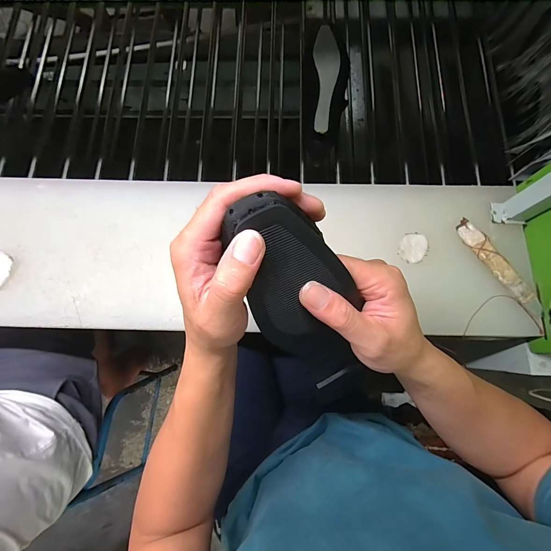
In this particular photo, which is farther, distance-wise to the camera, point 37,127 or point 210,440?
point 37,127

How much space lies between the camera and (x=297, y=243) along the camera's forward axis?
20.0cm

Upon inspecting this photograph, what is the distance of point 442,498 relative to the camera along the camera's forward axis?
9.72 inches

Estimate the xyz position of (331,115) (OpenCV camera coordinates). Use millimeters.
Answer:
(98, -279, 519)

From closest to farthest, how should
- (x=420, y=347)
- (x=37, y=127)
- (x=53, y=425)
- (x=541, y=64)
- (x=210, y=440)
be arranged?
1. (x=420, y=347)
2. (x=210, y=440)
3. (x=541, y=64)
4. (x=53, y=425)
5. (x=37, y=127)

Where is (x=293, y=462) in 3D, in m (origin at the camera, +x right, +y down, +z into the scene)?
(0.024, 0.250, 0.397)

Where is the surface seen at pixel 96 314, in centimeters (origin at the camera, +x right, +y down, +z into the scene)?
(-26.5, 5.7, 43.9)

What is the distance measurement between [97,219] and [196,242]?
1.220 feet

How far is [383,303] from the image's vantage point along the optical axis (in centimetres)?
23.3

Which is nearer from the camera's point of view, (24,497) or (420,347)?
(420,347)

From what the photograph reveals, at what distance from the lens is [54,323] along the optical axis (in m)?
0.433

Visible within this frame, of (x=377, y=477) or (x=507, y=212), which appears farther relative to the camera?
(x=507, y=212)

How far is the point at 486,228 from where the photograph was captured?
462 millimetres

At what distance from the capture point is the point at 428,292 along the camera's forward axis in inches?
17.71

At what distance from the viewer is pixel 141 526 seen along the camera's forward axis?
0.977ft

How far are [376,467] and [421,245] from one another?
306 millimetres

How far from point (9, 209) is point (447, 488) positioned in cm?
68.3

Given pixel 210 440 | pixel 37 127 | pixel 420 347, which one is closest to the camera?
pixel 420 347

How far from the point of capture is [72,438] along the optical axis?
533 millimetres

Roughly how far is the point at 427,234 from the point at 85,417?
0.695 metres

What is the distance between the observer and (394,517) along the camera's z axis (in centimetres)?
24.6

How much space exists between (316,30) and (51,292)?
0.639m

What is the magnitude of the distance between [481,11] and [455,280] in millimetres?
532
